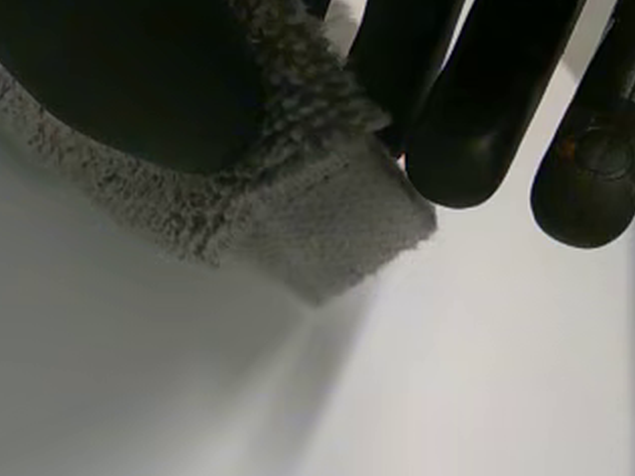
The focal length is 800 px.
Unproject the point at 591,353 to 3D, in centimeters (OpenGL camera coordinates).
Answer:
(10.2, -4.3, -29.2)

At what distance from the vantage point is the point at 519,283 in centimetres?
27.7

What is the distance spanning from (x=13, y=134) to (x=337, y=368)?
9.1cm

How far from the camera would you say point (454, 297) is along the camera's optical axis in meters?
0.24

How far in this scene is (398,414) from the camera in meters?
0.20

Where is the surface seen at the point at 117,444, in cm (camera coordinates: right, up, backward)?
(-3.6, -3.7, -14.5)

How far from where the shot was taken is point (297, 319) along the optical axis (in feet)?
0.62

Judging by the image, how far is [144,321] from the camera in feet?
0.53

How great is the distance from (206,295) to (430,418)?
2.88 inches

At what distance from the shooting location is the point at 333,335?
7.78 inches

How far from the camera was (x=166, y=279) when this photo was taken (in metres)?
0.17

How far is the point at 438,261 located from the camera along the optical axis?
0.812 feet

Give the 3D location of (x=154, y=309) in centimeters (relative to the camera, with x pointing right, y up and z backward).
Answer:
(-3.3, -1.5, -16.4)

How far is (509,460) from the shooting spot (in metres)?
0.23
